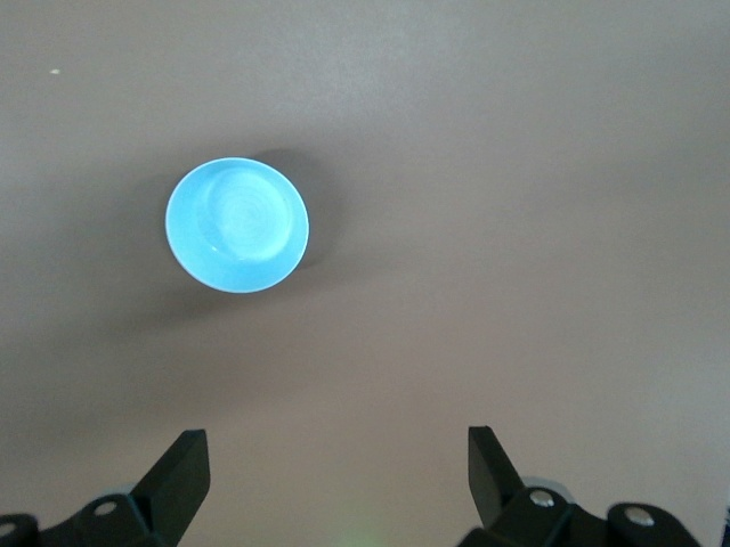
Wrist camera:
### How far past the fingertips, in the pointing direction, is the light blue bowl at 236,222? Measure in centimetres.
Moving straight along its axis, the tool tip reaches the level of the light blue bowl at 236,222 after 27.2 cm.

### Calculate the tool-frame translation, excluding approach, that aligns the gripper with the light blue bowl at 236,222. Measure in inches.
Aligning the claw with the light blue bowl at 236,222 in the tool frame takes 4.4 in left and 3.1 in up.

